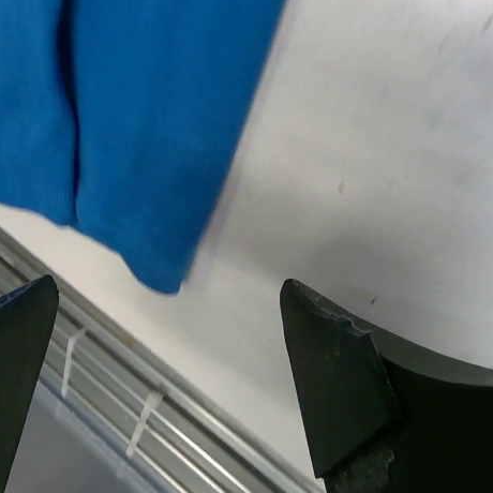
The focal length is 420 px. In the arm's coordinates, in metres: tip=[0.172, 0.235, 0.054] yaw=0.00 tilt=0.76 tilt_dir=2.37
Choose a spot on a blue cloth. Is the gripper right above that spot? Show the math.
Blue cloth: at (107, 88)
Going straight down, the gripper lands at: (224, 252)
Error right in the picture ≈ -0.048 m
Error up in the picture ≈ 0.066 m
Picture right, in the arm's axes = (cos(yaw), sin(yaw)) = (cos(0.00), sin(0.00)) = (1.000, 0.000)
Picture up, in the arm's axes = (-sin(yaw), cos(yaw)) = (0.000, 1.000)
Move = error right × picture right + error up × picture up = -0.048 × (1.000, 0.000) + 0.066 × (0.000, 1.000) = (-0.048, 0.066) m
New position = tip + move = (0.172, 0.235) + (-0.048, 0.066) = (0.124, 0.301) m
Distance to move = √((-0.048)² + 0.066²) = 0.082 m
Lined up (within 0.02 m)? 0.082 ≥ 0.02, so no
